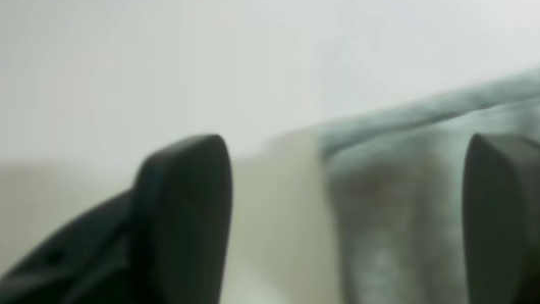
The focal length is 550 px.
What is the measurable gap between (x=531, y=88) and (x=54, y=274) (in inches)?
4.99

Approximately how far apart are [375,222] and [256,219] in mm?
40

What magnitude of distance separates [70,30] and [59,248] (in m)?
0.139

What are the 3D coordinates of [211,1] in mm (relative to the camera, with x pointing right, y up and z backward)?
(-17, 47, -186)

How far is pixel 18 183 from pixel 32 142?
0.016m

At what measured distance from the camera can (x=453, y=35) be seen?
15.5cm

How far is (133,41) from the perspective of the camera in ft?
0.646

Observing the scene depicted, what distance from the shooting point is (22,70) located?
0.215 metres

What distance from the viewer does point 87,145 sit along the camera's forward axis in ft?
0.670

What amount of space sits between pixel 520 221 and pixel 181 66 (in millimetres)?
135

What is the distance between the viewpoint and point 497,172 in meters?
0.089

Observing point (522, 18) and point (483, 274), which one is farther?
point (522, 18)

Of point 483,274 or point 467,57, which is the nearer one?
point 483,274

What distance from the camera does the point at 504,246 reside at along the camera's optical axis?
3.28 inches

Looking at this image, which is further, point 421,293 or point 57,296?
point 421,293

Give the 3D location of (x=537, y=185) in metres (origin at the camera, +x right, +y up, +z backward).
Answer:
(0.040, -0.005, -0.077)

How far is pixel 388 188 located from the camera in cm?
16.0

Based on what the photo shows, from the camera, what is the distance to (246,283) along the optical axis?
0.180 m

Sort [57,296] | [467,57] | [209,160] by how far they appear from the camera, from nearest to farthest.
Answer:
[57,296] → [209,160] → [467,57]

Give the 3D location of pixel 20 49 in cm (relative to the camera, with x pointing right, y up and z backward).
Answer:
(-8.5, 3.5, -21.5)

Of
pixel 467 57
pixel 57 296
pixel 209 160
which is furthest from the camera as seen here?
pixel 467 57

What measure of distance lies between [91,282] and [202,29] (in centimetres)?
12.3

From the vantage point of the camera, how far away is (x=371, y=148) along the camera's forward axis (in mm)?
163
